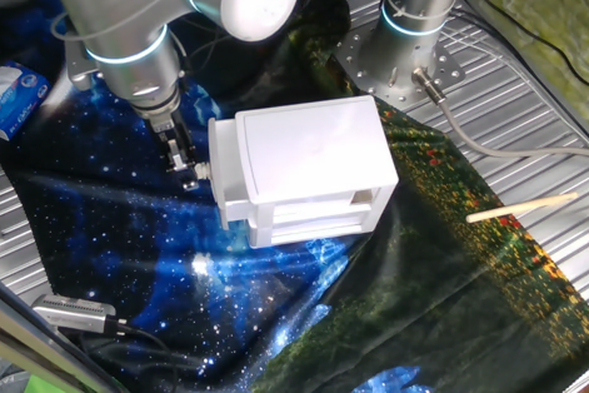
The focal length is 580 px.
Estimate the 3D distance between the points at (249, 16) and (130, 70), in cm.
17.5
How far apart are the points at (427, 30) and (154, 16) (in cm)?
60.3
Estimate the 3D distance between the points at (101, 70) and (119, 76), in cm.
2.5
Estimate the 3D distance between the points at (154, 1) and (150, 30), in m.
0.04
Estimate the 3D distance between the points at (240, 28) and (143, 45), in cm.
12.9
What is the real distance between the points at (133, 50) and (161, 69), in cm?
5.4
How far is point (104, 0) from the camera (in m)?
0.59
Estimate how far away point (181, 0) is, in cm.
63.3
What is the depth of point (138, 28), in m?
0.64
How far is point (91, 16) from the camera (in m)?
0.61
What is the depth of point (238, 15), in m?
0.58
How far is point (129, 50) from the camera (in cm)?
65.2
